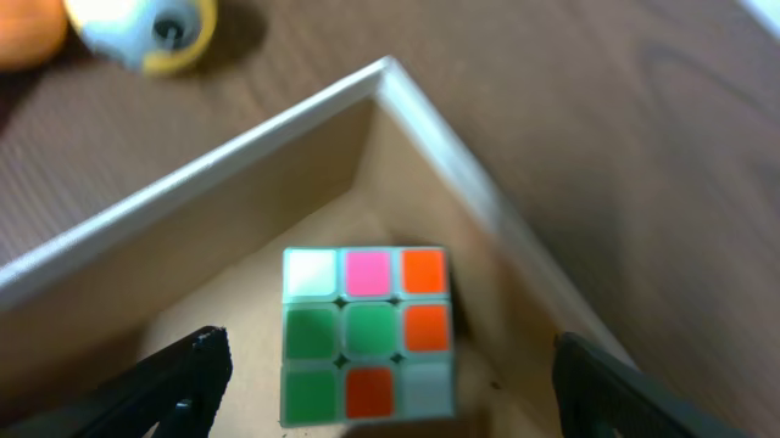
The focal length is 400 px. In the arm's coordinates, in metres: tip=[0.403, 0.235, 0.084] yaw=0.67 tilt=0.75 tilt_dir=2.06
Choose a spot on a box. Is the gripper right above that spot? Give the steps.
Box: pixel (204, 267)
Where the gripper would land: (368, 356)
Offset right in the picture ≈ -0.064 m
Offset up in the picture ≈ 0.032 m
Picture right, in the arm's axes = (cos(yaw), sin(yaw)) = (cos(0.67), sin(0.67)) = (0.784, 0.621)
Picture up, in the arm's axes = (-sin(yaw), cos(yaw)) = (-0.621, 0.784)
Move = offset right × picture right + offset up × picture up = -0.064 × (0.784, 0.621) + 0.032 × (-0.621, 0.784) = (-0.070, -0.015) m
New position = tip + move = (0.403, 0.235) + (-0.070, -0.015) = (0.333, 0.220) m
Distance to move = √((-0.070)² + (-0.015)²) = 0.072 m
Lined up (within 0.02 m)? 0.072 ≥ 0.02, so no
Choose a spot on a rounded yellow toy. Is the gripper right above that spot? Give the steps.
Rounded yellow toy: pixel (152, 34)
Where the gripper would land: (368, 356)
Offset right in the picture ≈ -0.093 m
Offset up in the picture ≈ 0.127 m
Picture right, in the arm's axes = (cos(yaw), sin(yaw)) = (cos(0.67), sin(0.67)) = (0.784, 0.621)
Picture up, in the arm's axes = (-sin(yaw), cos(yaw)) = (-0.621, 0.784)
Move = offset right × picture right + offset up × picture up = -0.093 × (0.784, 0.621) + 0.127 × (-0.621, 0.784) = (-0.152, 0.042) m
New position = tip + move = (0.403, 0.235) + (-0.152, 0.042) = (0.251, 0.277) m
Distance to move = √((-0.152)² + 0.042²) = 0.158 m
Lined up (within 0.02 m)? 0.158 ≥ 0.02, so no
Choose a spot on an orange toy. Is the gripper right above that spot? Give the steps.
Orange toy: pixel (33, 22)
Where the gripper would land: (368, 356)
Offset right in the picture ≈ -0.140 m
Offset up in the picture ≈ 0.130 m
Picture right, in the arm's axes = (cos(yaw), sin(yaw)) = (cos(0.67), sin(0.67)) = (0.784, 0.621)
Picture up, in the arm's axes = (-sin(yaw), cos(yaw)) = (-0.621, 0.784)
Move = offset right × picture right + offset up × picture up = -0.140 × (0.784, 0.621) + 0.130 × (-0.621, 0.784) = (-0.190, 0.015) m
New position = tip + move = (0.403, 0.235) + (-0.190, 0.015) = (0.213, 0.250) m
Distance to move = √((-0.190)² + 0.015²) = 0.191 m
Lined up (within 0.02 m)? 0.191 ≥ 0.02, so no
